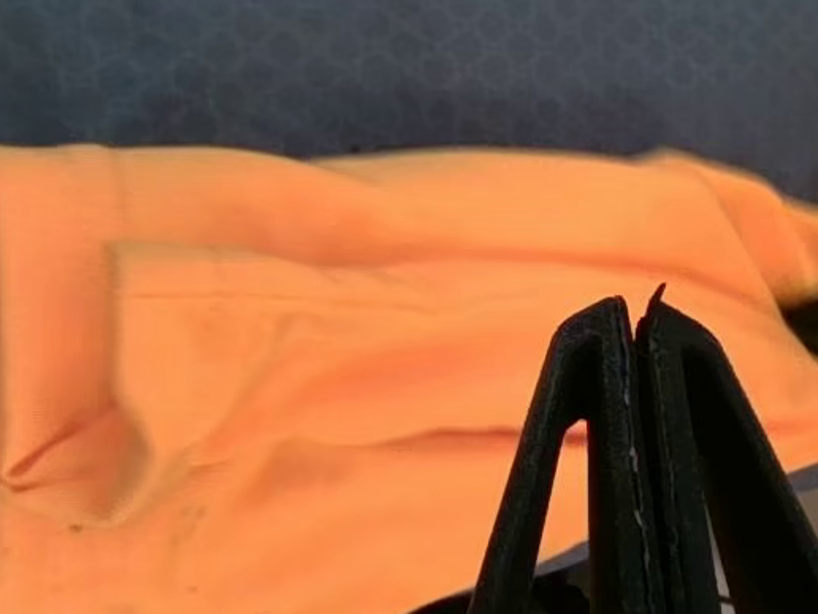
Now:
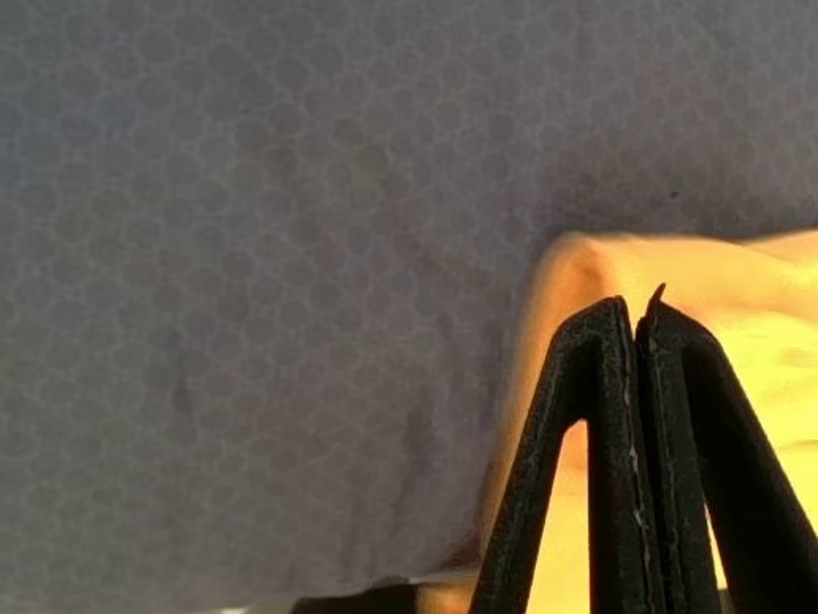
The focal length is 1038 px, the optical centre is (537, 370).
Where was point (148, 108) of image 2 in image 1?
out of view
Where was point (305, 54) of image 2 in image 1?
out of view
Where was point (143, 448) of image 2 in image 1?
out of view
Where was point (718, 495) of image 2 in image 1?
on the gripper
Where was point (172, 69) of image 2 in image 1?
out of view
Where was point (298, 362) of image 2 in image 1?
out of view
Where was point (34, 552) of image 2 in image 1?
out of view
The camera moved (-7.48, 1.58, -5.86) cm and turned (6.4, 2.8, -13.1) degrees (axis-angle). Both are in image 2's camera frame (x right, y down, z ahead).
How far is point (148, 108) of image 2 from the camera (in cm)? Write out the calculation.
Same point in image 1: out of view, so can't triangulate
Depth by eye ≈ 19.6 cm
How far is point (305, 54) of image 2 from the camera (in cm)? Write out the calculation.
Same point in image 1: out of view, so can't triangulate
Depth by eye ≈ 20.7 cm
